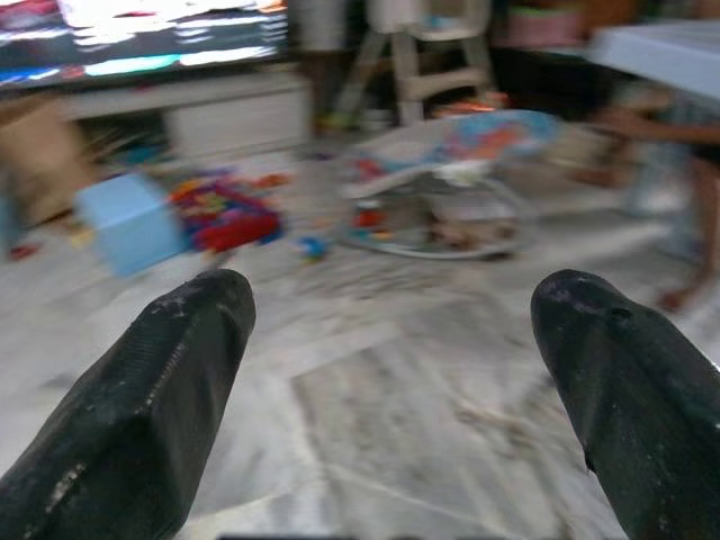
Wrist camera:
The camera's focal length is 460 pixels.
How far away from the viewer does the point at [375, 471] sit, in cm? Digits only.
90.3
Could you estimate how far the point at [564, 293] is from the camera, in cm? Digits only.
9.1
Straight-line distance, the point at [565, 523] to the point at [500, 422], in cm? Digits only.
21.6
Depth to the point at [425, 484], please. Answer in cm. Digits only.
88.3
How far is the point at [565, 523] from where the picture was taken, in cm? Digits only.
83.4
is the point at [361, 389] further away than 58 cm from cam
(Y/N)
Y
